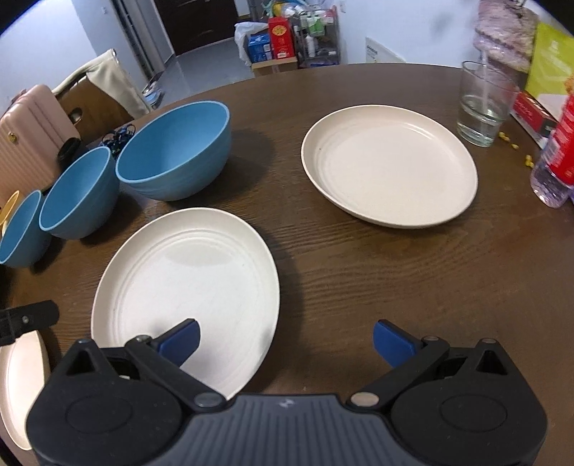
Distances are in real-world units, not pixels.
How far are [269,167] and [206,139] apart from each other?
0.099 m

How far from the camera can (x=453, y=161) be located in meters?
0.258

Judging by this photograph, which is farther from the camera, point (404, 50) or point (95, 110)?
point (404, 50)

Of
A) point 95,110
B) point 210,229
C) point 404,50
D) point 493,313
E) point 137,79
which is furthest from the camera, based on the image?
point 137,79

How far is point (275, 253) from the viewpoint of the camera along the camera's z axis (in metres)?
0.253

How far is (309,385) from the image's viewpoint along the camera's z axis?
19.2 centimetres

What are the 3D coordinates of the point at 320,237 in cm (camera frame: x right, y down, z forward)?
(3.0, -2.0, 25.4)

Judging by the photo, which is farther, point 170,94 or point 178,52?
point 178,52

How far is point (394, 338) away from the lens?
108 mm

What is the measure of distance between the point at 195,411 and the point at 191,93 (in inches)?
116.63

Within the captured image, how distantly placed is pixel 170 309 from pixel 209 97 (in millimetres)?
433

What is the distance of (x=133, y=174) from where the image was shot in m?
0.282

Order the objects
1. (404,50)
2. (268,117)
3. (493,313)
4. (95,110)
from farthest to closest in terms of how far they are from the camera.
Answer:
(404,50) > (95,110) > (268,117) > (493,313)

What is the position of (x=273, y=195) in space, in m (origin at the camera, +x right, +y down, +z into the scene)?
(-0.016, -0.070, 0.289)

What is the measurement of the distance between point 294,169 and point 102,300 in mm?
264

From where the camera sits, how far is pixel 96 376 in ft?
0.176

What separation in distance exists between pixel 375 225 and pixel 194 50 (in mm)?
4986

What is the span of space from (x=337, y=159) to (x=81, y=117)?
77.1 cm

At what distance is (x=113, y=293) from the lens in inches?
9.55

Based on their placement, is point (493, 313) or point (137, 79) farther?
point (137, 79)

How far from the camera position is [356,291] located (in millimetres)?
223

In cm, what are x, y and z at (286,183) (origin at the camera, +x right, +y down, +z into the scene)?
(-0.3, -8.5, 29.4)

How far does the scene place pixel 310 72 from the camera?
1.459ft
